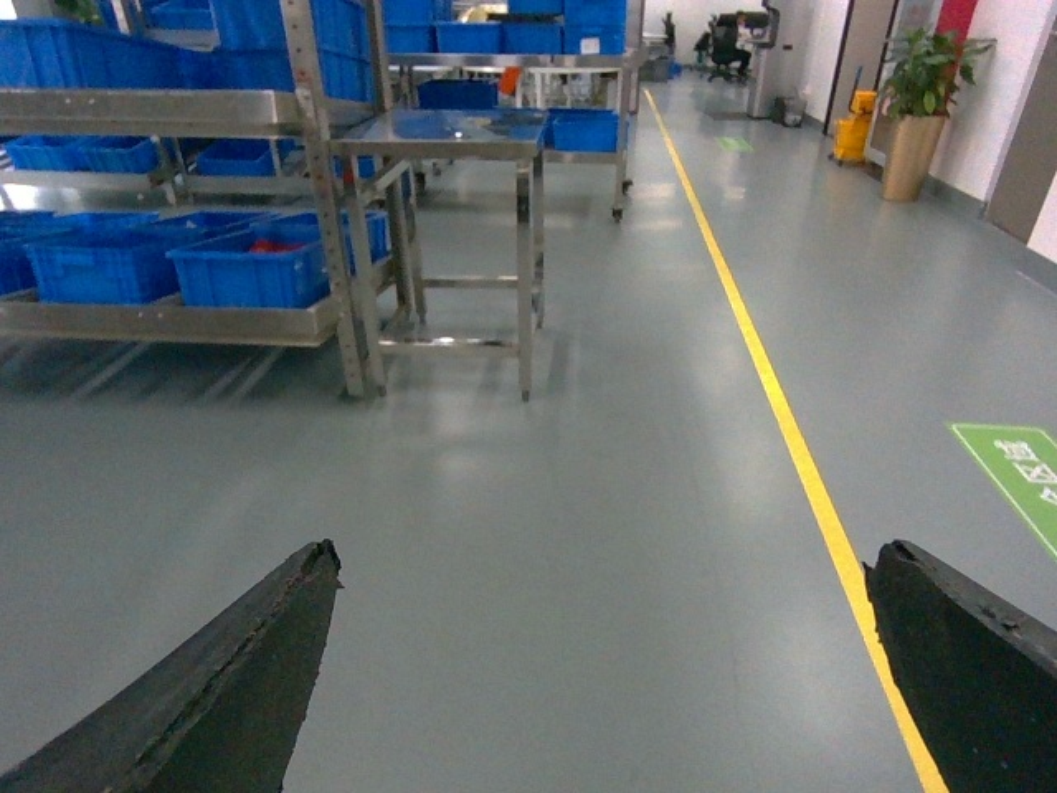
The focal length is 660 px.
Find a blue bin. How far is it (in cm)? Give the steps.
Location: (218, 271)
Edges: (179, 281), (324, 258)
Span in pixels = √((324 − 179)² + (281 − 258)²) = 147 px
Physical span ≈ 38.9 cm
Distance = focal length × physical span ÷ span in pixels = 660 × 38.9 ÷ 147 = 174.7 cm
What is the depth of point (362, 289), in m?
1.942
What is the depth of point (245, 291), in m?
1.802
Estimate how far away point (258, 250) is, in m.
2.137
